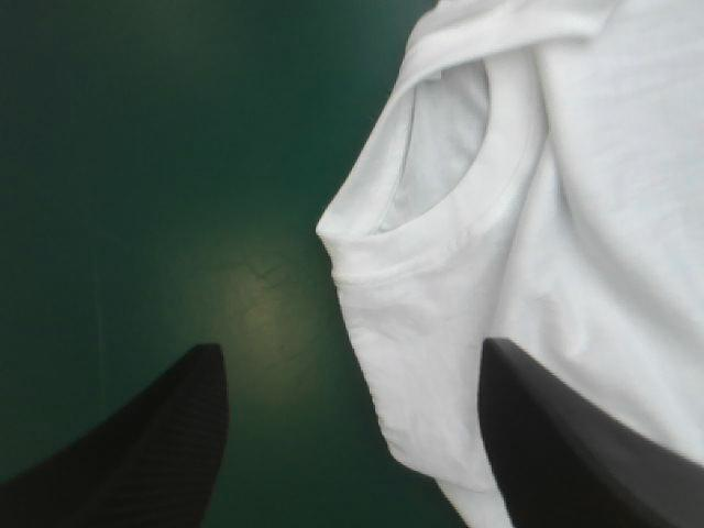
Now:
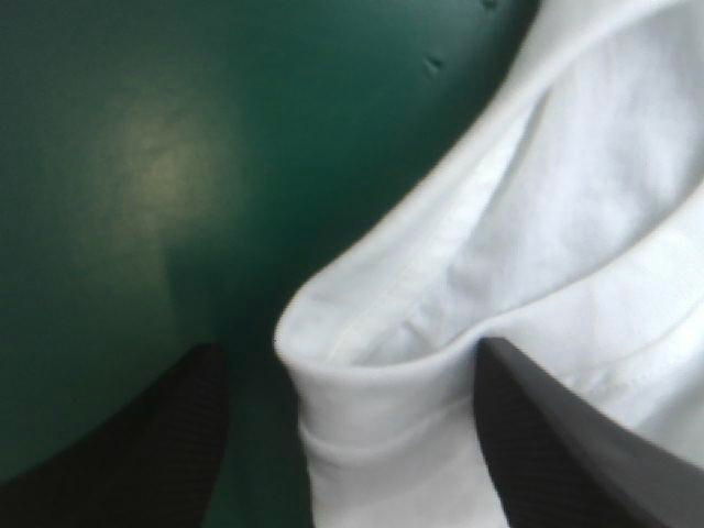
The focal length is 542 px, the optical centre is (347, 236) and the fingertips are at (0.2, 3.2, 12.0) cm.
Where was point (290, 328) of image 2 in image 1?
[322, 224]
